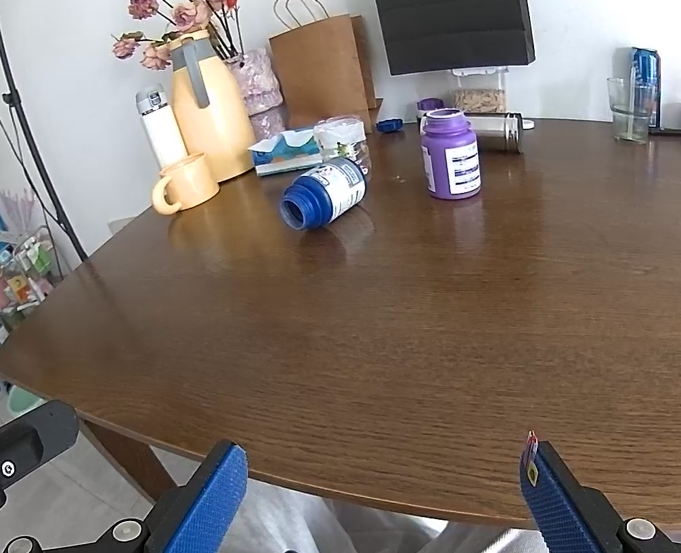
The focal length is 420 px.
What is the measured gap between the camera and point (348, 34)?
745mm

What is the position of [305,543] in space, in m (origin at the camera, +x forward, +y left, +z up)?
(0.353, 0.041, -0.264)

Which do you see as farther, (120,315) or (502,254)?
(120,315)

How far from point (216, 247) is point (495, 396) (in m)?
0.397

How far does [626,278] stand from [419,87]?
0.668 m

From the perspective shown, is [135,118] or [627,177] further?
[135,118]

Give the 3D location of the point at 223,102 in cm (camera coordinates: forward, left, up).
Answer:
(72.0, 22.5, 33.2)

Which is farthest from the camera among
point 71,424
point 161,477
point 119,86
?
point 119,86

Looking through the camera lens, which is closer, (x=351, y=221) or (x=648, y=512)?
(x=648, y=512)

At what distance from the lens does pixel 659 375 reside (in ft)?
0.647

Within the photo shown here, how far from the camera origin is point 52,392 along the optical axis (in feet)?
1.154

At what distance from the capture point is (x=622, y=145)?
21.24 inches

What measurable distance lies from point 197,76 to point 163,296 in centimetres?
42.4

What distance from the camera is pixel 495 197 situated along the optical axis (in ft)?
1.468

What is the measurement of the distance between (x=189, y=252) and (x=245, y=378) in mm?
288

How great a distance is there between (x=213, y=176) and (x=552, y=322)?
0.636 m

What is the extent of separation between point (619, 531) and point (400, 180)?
527mm

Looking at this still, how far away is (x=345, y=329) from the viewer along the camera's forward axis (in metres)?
0.314

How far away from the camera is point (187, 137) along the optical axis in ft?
2.423

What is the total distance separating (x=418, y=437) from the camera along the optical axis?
0.217 metres

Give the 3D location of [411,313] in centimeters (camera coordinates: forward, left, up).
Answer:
(31.1, -5.4, -2.7)

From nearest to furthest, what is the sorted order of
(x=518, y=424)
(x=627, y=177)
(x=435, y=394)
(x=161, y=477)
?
(x=518, y=424)
(x=435, y=394)
(x=627, y=177)
(x=161, y=477)

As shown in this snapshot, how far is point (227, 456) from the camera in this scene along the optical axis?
10.0cm
